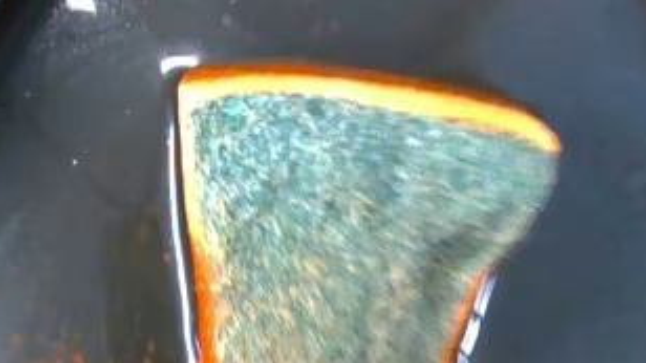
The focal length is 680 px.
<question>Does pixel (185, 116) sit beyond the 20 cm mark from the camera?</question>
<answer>No</answer>
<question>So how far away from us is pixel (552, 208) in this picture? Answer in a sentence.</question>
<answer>The camera is separated from pixel (552, 208) by 12.6 cm.</answer>
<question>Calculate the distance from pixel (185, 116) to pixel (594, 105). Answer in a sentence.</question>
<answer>The 3D distance between pixel (185, 116) and pixel (594, 105) comes to 7.4 cm.</answer>
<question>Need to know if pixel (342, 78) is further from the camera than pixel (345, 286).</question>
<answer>Yes</answer>
